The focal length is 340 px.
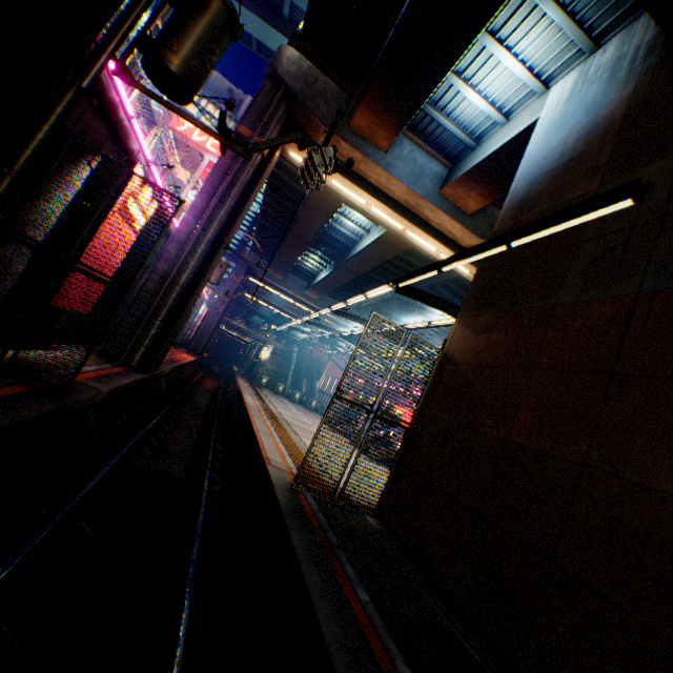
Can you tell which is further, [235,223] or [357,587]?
[235,223]

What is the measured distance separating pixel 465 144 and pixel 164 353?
16.4 metres

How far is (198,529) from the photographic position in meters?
6.12

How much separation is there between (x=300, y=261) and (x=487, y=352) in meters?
35.3

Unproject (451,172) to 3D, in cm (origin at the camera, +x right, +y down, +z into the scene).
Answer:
(569, -808, 1662)

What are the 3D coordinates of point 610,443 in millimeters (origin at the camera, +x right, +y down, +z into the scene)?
(4016, 1565, 4934)

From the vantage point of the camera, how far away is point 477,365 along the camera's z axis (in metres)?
8.24

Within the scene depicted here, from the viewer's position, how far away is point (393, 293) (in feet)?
125

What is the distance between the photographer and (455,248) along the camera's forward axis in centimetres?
1894

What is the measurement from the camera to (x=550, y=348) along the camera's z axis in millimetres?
6625

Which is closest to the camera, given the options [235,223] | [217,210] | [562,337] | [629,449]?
[629,449]

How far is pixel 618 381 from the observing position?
17.2 ft

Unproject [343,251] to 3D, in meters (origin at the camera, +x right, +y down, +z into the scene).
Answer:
(0.65, -8.05, 32.00)

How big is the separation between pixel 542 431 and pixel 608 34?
40.5 ft

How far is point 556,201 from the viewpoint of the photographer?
8555mm

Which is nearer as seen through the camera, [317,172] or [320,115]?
[317,172]

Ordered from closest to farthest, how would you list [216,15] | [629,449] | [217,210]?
[629,449] → [216,15] → [217,210]

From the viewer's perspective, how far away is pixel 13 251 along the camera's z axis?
290 inches

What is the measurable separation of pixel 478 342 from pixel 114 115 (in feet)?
34.0

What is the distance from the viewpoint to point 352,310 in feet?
162

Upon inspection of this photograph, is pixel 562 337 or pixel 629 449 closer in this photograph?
pixel 629 449

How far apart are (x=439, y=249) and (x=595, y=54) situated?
32.5 feet

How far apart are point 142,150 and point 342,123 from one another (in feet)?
29.1
